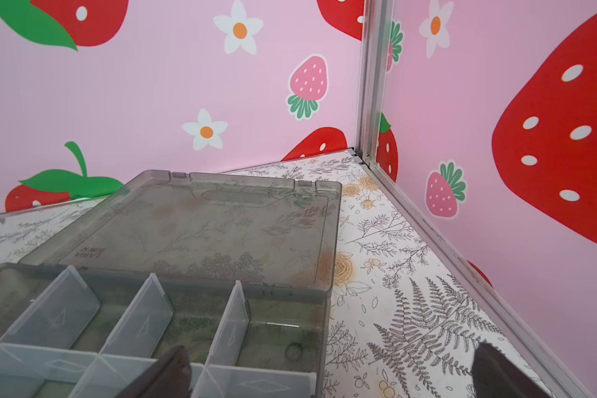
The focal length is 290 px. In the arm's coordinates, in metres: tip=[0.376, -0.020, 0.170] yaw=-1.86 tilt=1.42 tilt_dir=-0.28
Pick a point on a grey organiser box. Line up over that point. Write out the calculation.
Grey organiser box: at (50, 334)
Going straight down, the gripper lands: below the picture
Gap right in the picture: about -0.230 m
Gap up in the picture: about 0.081 m
Picture right, in the arm's axes = (cos(yaw), sin(yaw)) = (cos(-1.86), sin(-1.86)) = (-0.285, -0.958)
Picture up, in the arm's axes = (-sin(yaw), cos(yaw)) = (0.958, -0.285)
Move = gap right * picture right + gap up * picture up = -0.230 * (-0.285, -0.958) + 0.081 * (0.958, -0.285) = (0.143, 0.197) m
Target = tip + move = (0.376, -0.020) + (0.143, 0.197) = (0.519, 0.177) m
Length of the move = sqrt(0.143^2 + 0.197^2) = 0.243 m
Already lined up (within 0.02 m)? 0.243 >= 0.02, so no
